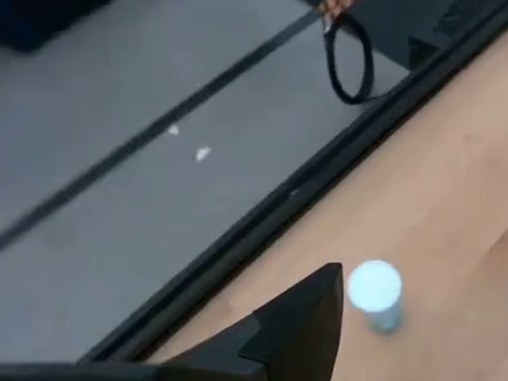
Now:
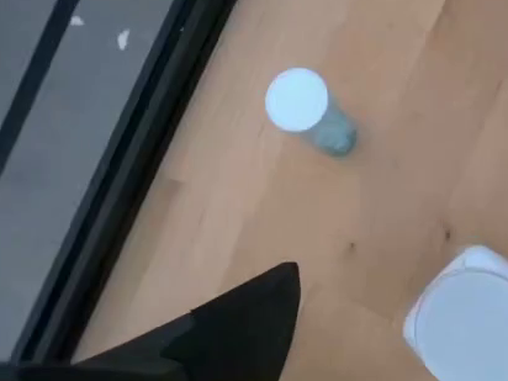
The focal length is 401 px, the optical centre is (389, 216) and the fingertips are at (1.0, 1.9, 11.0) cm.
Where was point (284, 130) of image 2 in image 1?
[354, 307]
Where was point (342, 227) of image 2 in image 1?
out of view
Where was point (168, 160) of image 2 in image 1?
[230, 289]
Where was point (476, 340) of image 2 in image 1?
out of view
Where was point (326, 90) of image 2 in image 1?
[399, 288]
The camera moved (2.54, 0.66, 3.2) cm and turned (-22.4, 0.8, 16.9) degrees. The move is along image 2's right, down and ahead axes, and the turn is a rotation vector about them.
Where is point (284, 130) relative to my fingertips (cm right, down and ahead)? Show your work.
Same point in image 1: (354, 307)
Lens distortion: small
Corrected for the turn = (354, 307) rotated by (22.4, -0.8, -16.9) degrees = (354, 157)
Parallax in x = 354 - 284 = 70 px
Pixels from centre = 354 - 389 = -35 px
Depth = (focal length * move right - pixels from centre * move ahead) / parallax = (401 * 2.54 - (-35) * 3.2) / 70 = (1018.54 - (-112)) / 70 = 1130.54 / 70 = 16.2 cm
Right of the camera = (x - centre x) * depth / focal length = (284 - 389) * 16.2 / 401 = -4.2 cm
Down from the camera = (y - centre y) * depth / focal length = (130 - 216) * 16.2 / 401 = -3.5 cm
Offset = (right, down, depth) - fingertips = (-4.2, -3.5, 16.2) - (1.0, 1.9, 11.0) = (-5.2, -5.4, 5.2) cm
Between the fingers? no
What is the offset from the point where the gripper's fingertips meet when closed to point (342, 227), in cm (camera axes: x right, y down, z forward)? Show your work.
Same point in image 1: out of view, so can't triangulate
Depth by eye ~ 21.5 cm
Right of the camera = (x - centre x) * depth / focal length = (342 - 389) * 21.5 / 401 = -2.5 cm
Down from the camera = (y - centre y) * depth / focal length = (227 - 216) * 21.5 / 401 = 0.6 cm
Offset = (right, down, depth) - fingertips = (-2.5, 0.6, 21.5) - (1.0, 1.9, 11.0) = (-3.5, -1.3, 10.5) cm
Between the fingers? no
